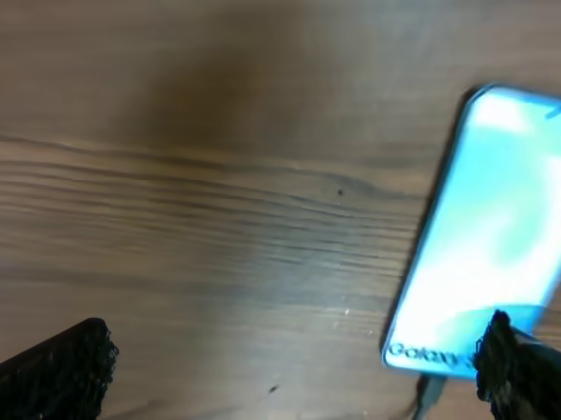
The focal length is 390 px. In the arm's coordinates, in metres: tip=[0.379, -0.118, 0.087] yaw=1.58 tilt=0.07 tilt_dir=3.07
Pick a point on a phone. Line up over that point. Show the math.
Phone: at (543, 145)
Going straight down, the gripper lands at: (300, 195)
Error right in the image ≈ 0.107 m
Error up in the image ≈ 0.028 m
Image right, in the arm's axes = (cos(yaw), sin(yaw)) = (cos(1.58), sin(1.58)) = (-0.009, 1.000)
Image up, in the arm's axes = (-sin(yaw), cos(yaw)) = (-1.000, -0.009)
Move = error right × image right + error up × image up = 0.107 × (-0.009, 1.000) + 0.028 × (-1.000, -0.009) = (-0.029, 0.107) m
Target = tip + move = (0.379, -0.118) + (-0.029, 0.107) = (0.350, -0.011) m
Length of the move = √((-0.029)² + 0.107²) = 0.111 m
Lined up before the move (within 0.02 m)? 0.111 ≥ 0.02, so no
